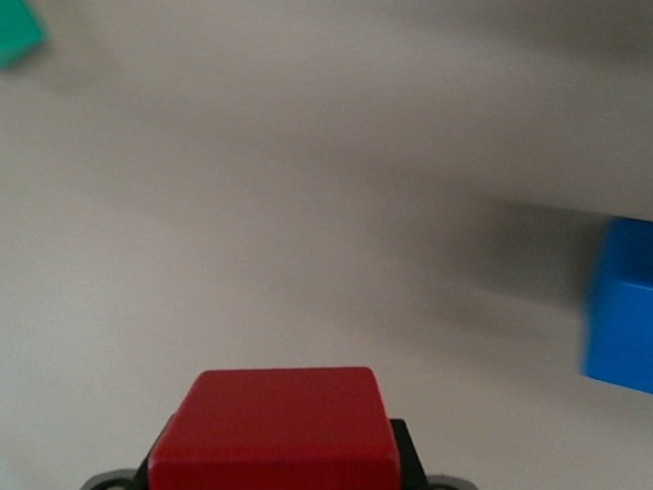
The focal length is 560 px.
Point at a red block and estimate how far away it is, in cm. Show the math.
Pixel: (276, 480)
Edges: (149, 476), (399, 476)
Apparent span = 399 - 149 = 250 px
Physical span: about 5.1 cm
Depth = focal length * physical span / apparent span = 560 * 5.1 / 250 = 11.4 cm
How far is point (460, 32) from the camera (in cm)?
21.8
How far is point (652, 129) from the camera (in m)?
0.210
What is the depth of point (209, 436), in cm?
11.9
